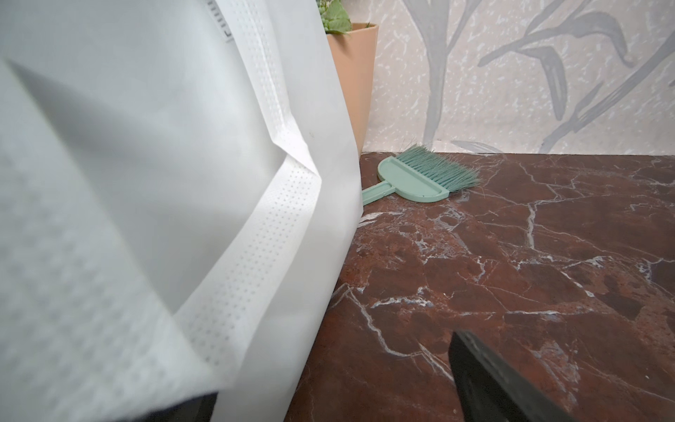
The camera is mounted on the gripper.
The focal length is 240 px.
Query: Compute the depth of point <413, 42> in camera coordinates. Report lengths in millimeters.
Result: 373 millimeters.
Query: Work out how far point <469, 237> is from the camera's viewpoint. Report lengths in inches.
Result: 10.7 inches.
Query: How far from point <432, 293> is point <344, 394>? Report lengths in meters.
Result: 0.112 meters.
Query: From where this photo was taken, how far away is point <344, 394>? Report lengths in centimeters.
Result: 16.8 centimeters.
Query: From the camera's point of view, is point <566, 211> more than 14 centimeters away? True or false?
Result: True.
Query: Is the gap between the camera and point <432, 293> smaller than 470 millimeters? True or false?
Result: True.
